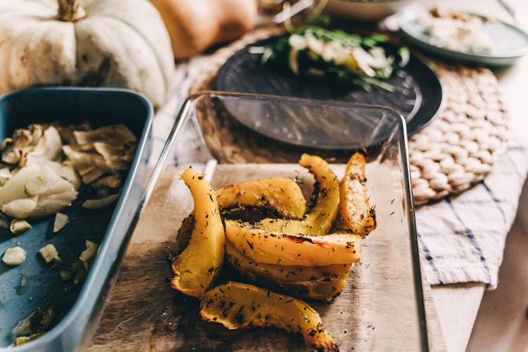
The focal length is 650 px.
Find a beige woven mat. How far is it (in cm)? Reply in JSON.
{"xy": [429, 148], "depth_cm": 72.7}
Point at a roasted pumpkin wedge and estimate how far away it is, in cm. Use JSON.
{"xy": [292, 246], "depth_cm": 51.8}
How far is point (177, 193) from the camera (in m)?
0.60
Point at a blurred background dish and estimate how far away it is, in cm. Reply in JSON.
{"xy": [282, 83], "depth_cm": 81.8}
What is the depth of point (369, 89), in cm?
80.7
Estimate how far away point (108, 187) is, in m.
0.64
